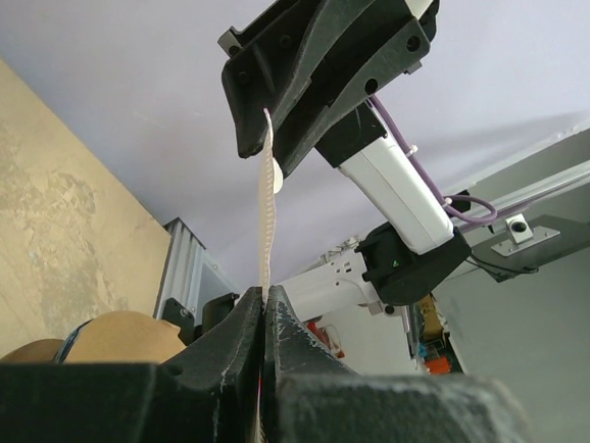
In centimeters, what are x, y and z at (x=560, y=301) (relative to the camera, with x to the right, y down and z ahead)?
(176.9, 53.3, 263.8)

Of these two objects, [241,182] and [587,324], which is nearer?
[241,182]

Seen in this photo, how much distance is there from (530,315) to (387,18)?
2993 millimetres

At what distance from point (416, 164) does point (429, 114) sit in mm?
385

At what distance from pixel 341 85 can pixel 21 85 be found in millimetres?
579

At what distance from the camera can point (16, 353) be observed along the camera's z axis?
0.261m

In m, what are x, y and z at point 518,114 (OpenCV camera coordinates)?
(0.446, -0.213, 0.799)

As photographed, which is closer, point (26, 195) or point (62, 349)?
point (62, 349)

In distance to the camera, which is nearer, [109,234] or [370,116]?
[370,116]

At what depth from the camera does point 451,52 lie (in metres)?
0.692

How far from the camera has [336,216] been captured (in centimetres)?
87.8

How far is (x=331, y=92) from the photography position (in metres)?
0.203

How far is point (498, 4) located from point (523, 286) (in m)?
2.649

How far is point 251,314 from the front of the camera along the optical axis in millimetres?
109

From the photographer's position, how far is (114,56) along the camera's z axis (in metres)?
0.611

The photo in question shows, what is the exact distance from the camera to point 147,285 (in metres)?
0.651

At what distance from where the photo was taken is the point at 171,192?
78.1 centimetres
